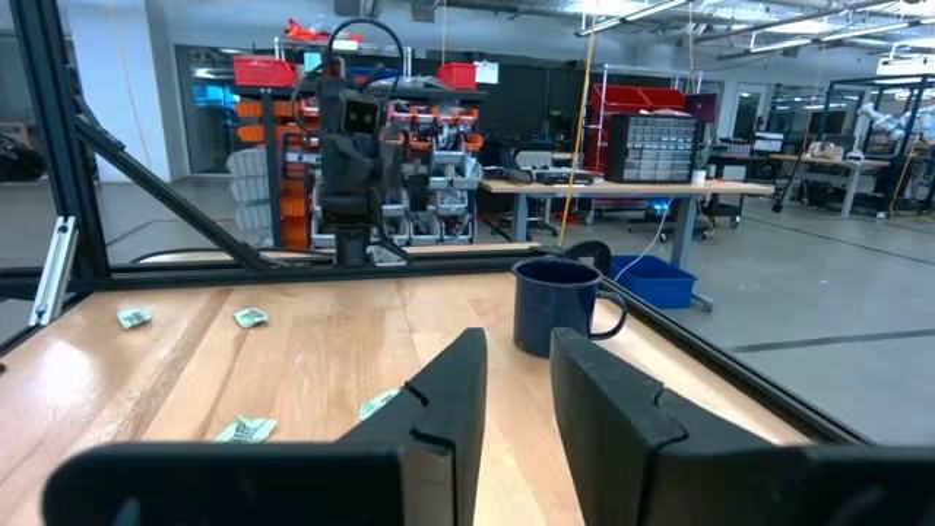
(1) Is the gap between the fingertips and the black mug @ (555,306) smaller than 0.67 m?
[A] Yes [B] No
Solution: [A]
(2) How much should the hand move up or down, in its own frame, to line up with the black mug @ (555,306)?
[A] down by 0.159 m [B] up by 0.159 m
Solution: [A]
